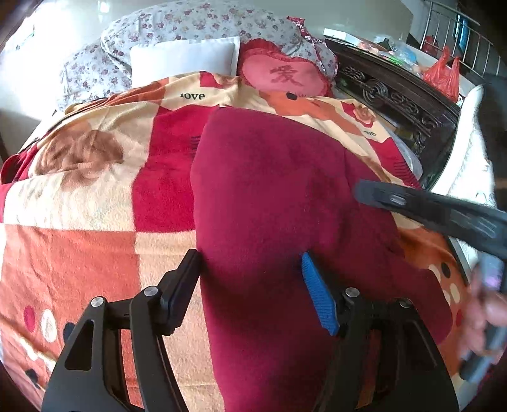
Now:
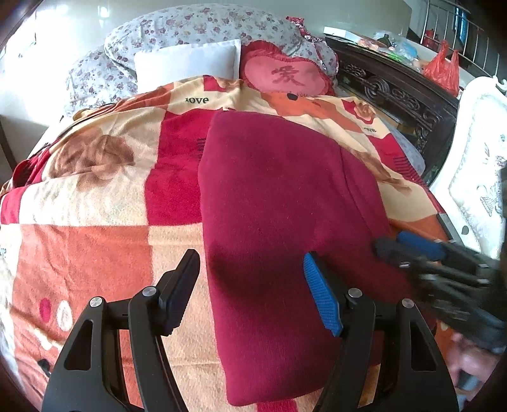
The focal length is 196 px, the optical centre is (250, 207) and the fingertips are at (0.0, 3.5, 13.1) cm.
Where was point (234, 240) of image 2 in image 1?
[231, 245]
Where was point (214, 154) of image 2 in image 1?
[210, 153]
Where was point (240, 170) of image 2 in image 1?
[238, 170]
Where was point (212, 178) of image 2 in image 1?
[207, 179]
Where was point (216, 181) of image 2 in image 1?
[211, 181]
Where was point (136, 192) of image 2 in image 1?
[122, 194]
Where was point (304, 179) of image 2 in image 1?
[307, 182]
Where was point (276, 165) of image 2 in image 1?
[277, 166]
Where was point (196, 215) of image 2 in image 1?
[189, 221]
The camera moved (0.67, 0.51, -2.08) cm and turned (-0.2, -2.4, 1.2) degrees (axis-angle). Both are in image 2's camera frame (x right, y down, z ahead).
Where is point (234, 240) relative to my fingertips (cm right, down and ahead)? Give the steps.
Match in image 1: (231, 245)
Lens distortion: too large to triangulate
Estimated depth ≈ 12.6 cm
Right of the camera = (x − centre x) × depth / focal length = (234 − 250) × 12.6 / 196 = -1.0 cm
Down from the camera = (y − centre y) × depth / focal length = (240 − 207) × 12.6 / 196 = 2.1 cm
Offset = (right, down, depth) − fingertips = (-1.0, 2.1, 12.6) − (0.0, 3.5, 13.1) = (-1.0, -1.4, -0.5) cm
Between the fingers? maybe
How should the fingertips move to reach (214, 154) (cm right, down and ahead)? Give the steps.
Match in image 1: (210, 153)
Lens distortion: small
Corrected for the turn = (210, 153) rotated by (0.2, 2.4, -1.2) degrees = (217, 153)
Disparity in x = 217 − 214 = 3 px, too small to triangulate
Estimated depth ≈ 16.6 cm
Right of the camera ≈ -3.2 cm
Down from the camera ≈ -4.7 cm
Offset = (right, down, depth) − fingertips = (-3.2, -4.7, 16.6) − (0.0, 3.5, 13.1) = (-3.2, -8.2, 3.5) cm
Between the fingers? no
